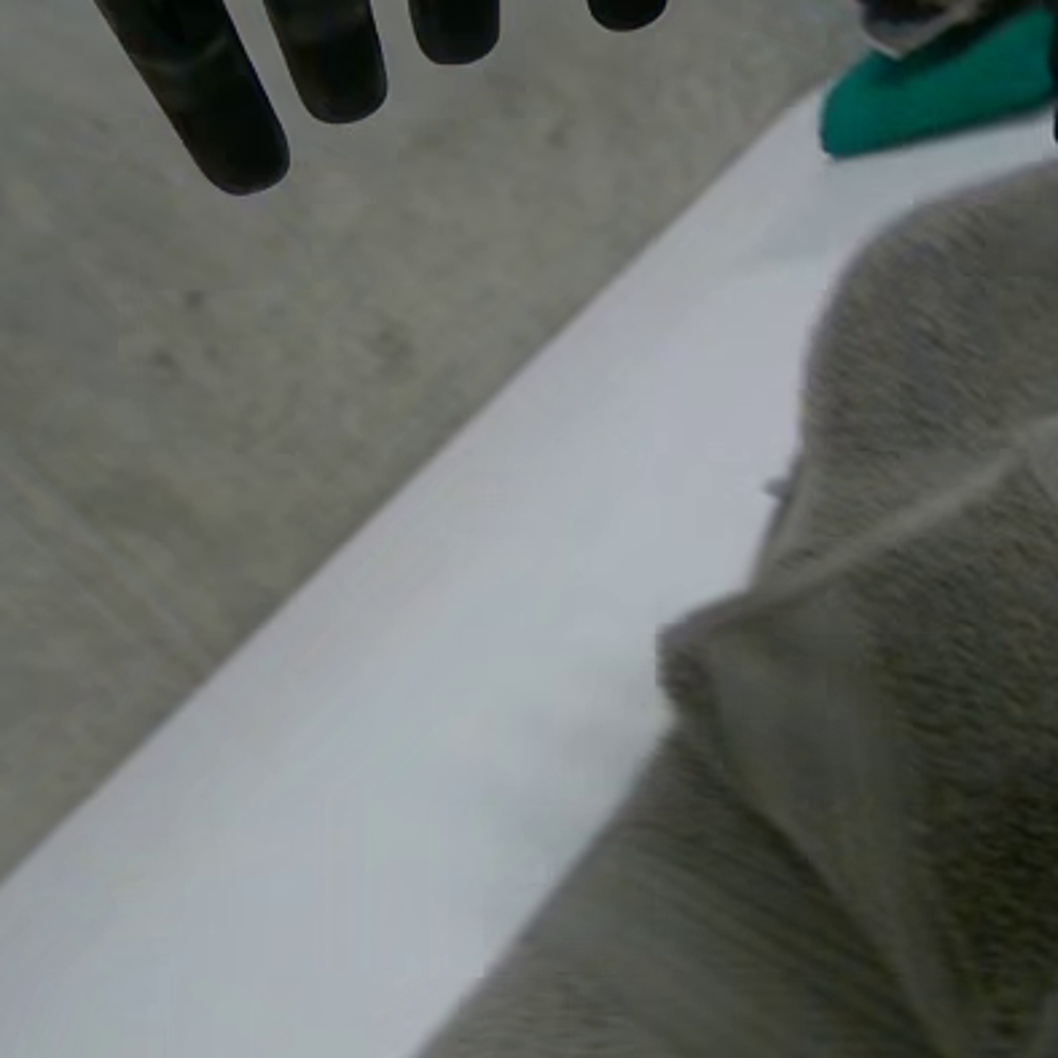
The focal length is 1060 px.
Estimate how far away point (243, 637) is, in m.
0.616
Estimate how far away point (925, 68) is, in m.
0.546
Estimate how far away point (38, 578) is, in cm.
55.9
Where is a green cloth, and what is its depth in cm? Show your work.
Location: (884, 103)
Opposite edges: (927, 49), (951, 129)
Apparent size = sqrt((951 - 927)^2 + (129 - 49)^2) = 84 px
Actual size ≈ 4.4 cm
Depth = focal length * actual size / apparent size = 1060 * 4.4 / 84 = 55.5 cm
